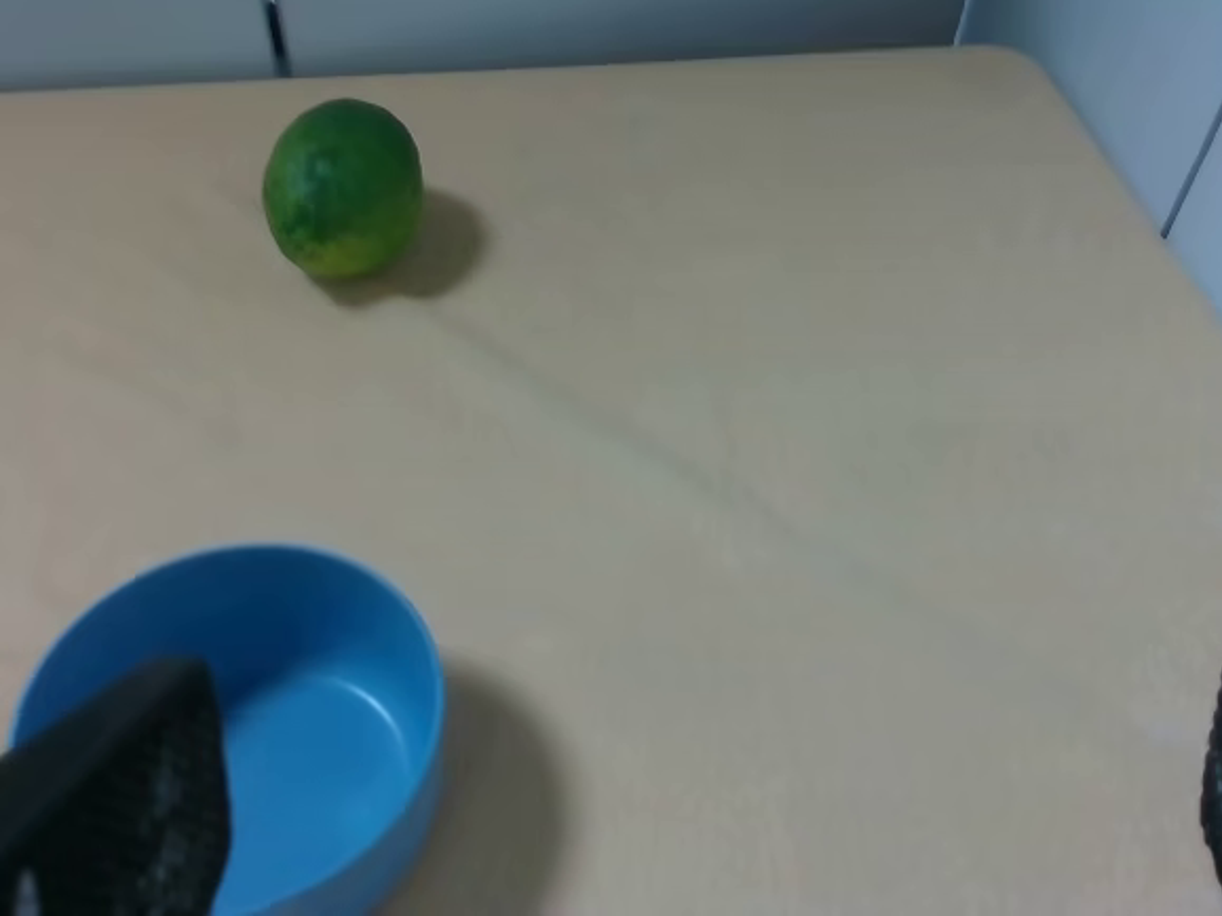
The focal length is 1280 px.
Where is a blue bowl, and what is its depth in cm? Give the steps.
Pixel: (319, 568)
Opposite edges: (116, 591), (419, 850)
Apparent size = √((419 − 116)² + (850 − 591)²) = 399 px
Physical size ≈ 11.4 cm
Depth = focal length × physical size / apparent size = 1280 × 11.4 / 399 = 36.6 cm
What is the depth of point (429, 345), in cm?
52.9
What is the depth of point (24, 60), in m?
0.64
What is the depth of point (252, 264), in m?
0.55
